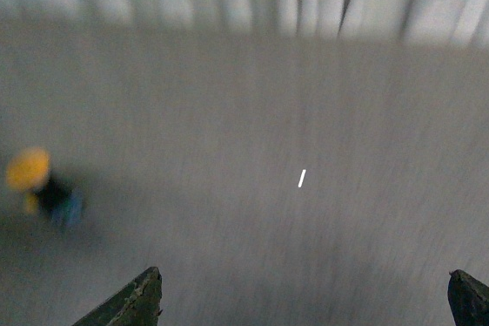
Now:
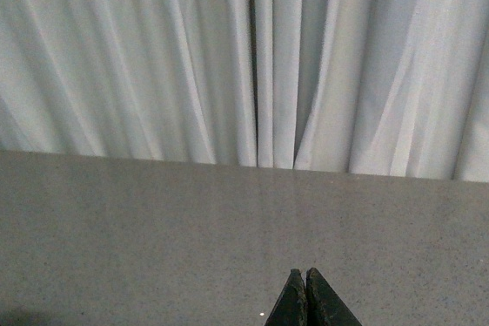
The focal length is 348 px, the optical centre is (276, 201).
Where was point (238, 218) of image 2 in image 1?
[278, 83]
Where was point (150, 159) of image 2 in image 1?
[180, 22]
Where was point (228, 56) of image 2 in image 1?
out of view
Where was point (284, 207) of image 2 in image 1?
[327, 72]
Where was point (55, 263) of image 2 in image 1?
[95, 125]
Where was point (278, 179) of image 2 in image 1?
[322, 43]
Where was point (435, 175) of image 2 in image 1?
out of view
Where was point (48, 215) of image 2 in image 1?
[82, 80]
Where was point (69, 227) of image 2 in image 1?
[104, 92]
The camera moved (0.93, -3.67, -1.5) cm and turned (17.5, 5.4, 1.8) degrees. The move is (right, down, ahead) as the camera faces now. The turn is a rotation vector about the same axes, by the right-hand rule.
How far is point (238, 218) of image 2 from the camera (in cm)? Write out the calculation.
Same point in image 1: (278, 83)
Lens distortion: small
With the camera's turn undone = (278, 83) rotated by (-17.5, -5.4, -1.8) degrees = (244, 194)
Shift in y = 194 - 218 = -24 px
Pixels from centre = 194 - 201 = -7 px
Depth = (focal length * move down - pixels from centre * move ahead) / shift = (348 * (-3.67) - (-7) * (-1.5)) / (-24) = (-1277.16 - 10.5) / (-24) = -1287.66 / (-24) = 53.7 cm
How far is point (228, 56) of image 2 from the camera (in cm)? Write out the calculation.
Same point in image 1: out of view, so can't triangulate
Estimated depth ~ 57.7 cm
